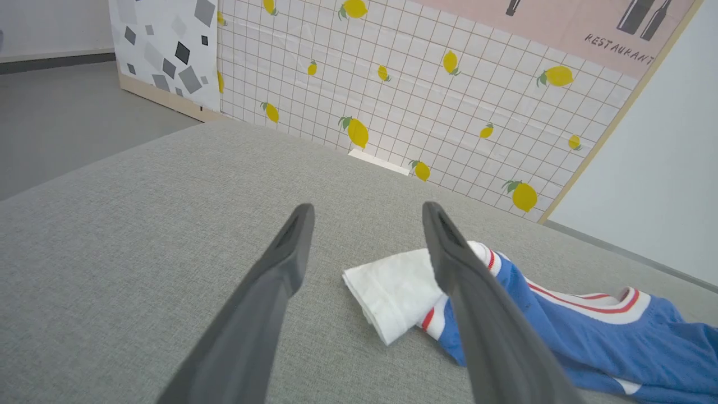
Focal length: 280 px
So how far away from us is the point at x=245, y=250 in this picture? No need to be exact. Tell me briefly.
Estimated at 9 in.
How much distance separates the camera from the point at x=491, y=20? No need to be exact. Tell me briefly.
Around 27 in.
How far away does the point at x=171, y=230 sit from the point where this was shot? No need to be exact. Tell me briefly.
Roughly 9 in from the viewpoint.
Say how far the point at x=648, y=190 is from the point at x=561, y=206. No need to be exact. Tell me briefly.
Approximately 11 in.
